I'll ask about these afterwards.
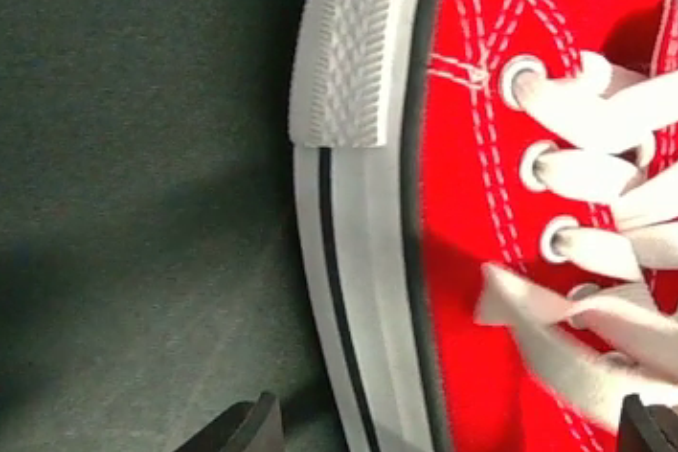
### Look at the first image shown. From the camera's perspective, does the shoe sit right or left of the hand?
Right

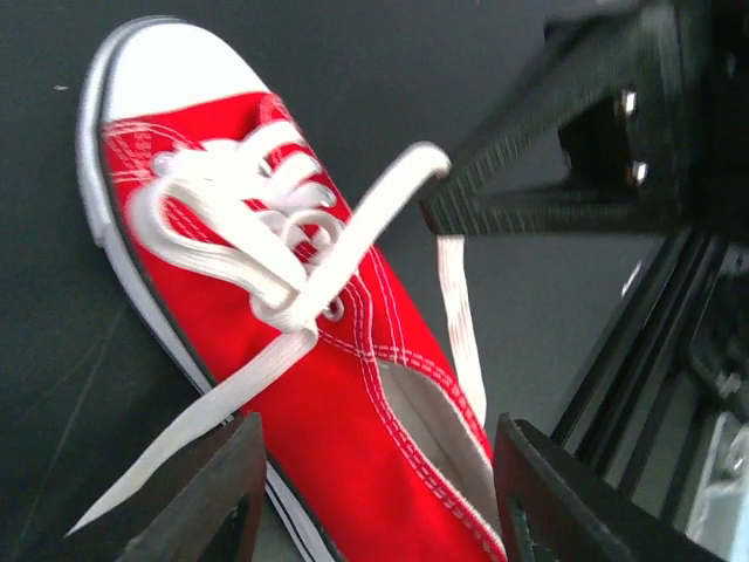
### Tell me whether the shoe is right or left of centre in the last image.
Left

